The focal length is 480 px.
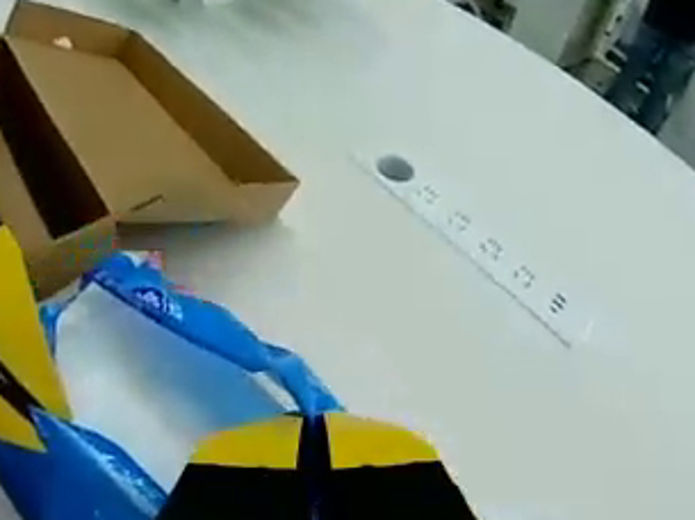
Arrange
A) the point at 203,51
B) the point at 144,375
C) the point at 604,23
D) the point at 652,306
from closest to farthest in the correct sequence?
the point at 144,375 → the point at 652,306 → the point at 203,51 → the point at 604,23

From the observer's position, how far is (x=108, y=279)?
0.138 metres

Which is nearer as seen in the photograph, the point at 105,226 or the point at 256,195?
the point at 105,226

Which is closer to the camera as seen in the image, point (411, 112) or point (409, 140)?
point (409, 140)

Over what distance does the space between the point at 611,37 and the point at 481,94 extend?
2459mm

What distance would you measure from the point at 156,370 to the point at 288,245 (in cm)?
26.0

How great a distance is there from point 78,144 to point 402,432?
28.9 centimetres

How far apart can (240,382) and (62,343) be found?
54mm

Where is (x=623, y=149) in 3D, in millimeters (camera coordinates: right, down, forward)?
(456, -167, 681)

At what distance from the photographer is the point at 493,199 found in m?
0.498

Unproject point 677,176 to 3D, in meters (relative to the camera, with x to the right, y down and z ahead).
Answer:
(0.580, -0.125, 0.685)

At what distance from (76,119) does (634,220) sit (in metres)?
0.636

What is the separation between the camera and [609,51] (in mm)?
2334

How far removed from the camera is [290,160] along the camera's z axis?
457mm

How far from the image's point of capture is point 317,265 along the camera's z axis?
382mm

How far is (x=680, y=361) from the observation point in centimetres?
41.1

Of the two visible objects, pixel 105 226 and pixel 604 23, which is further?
pixel 604 23

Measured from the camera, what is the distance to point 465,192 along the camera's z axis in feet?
1.615

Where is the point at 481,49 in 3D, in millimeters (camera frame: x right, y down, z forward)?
(251, -375, 788)

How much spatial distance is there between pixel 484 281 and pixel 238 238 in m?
0.216

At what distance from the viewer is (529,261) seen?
44.9 cm

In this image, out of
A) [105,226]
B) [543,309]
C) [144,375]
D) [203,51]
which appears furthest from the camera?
[203,51]

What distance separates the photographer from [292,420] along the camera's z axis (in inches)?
4.32
